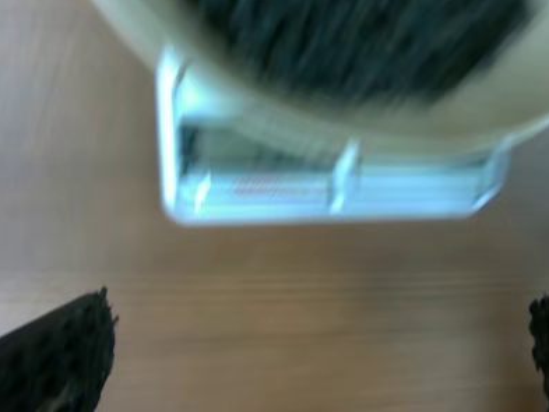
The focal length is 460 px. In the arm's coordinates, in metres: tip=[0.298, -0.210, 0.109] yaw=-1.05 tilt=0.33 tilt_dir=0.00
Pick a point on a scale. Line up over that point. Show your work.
Scale: pixel (235, 182)
Spot straight below the gripper: (288, 189)
Error right in the picture ≈ -0.023 m
Error up in the picture ≈ 0.008 m
Picture right, in the arm's axes = (cos(yaw), sin(yaw)) = (cos(-1.05), sin(-1.05)) = (0.498, -0.867)
Picture up, in the arm's axes = (-sin(yaw), cos(yaw)) = (0.867, 0.498)
Move = error right × picture right + error up × picture up = -0.023 × (0.498, -0.867) + 0.008 × (0.867, 0.498) = (-0.005, 0.024) m
New position = tip + move = (0.298, -0.210) + (-0.005, 0.024) = (0.293, -0.186) m
Distance to move = √((-0.005)² + 0.024²) = 0.025 m
Lined up before moving (within 0.02 m)? 0.025 ≥ 0.02, so no
